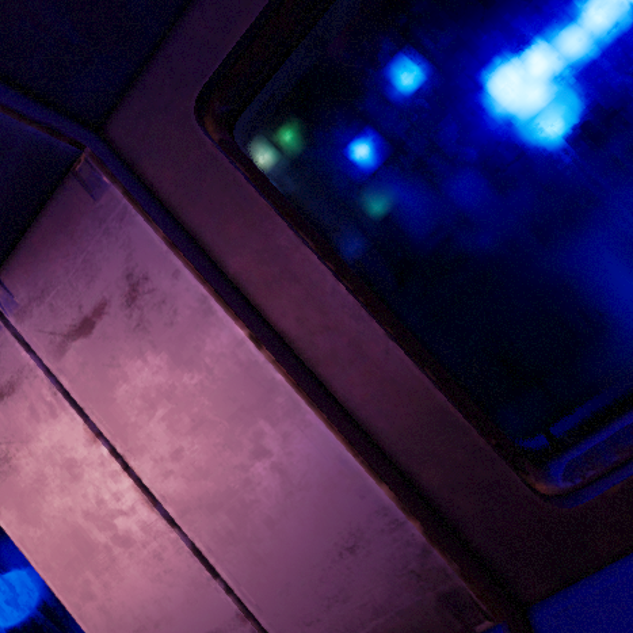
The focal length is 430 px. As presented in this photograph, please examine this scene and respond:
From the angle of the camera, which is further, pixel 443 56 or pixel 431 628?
pixel 443 56

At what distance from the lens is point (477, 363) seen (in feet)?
3.40

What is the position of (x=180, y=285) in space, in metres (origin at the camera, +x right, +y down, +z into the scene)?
(-0.27, -0.06, 0.85)

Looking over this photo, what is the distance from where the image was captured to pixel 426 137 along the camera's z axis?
1.00m

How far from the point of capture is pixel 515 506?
0.88m

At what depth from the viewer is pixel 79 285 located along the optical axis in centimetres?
90

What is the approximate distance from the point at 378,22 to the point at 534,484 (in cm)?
106

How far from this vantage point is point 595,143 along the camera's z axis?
931 millimetres

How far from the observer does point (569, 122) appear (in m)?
0.94

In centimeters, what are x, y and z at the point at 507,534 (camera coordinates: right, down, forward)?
(38, 44, 89)

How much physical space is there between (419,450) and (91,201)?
85 centimetres

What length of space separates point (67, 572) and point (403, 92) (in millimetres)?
1391

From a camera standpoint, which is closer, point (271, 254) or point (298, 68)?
point (271, 254)

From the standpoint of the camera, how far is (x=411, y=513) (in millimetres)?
817

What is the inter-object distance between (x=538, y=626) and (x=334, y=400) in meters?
0.59

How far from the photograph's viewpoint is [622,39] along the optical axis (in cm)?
90

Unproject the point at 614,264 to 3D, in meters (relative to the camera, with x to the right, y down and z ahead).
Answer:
(0.62, -0.11, 0.95)

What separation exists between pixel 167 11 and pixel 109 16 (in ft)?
0.39

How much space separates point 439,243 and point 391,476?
528mm

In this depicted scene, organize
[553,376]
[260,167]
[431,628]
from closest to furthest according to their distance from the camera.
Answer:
[431,628] → [553,376] → [260,167]

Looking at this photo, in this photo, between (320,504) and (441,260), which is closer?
(320,504)

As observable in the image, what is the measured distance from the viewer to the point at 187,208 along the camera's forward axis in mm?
955

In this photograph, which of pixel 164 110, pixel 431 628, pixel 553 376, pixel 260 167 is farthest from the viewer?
pixel 260 167
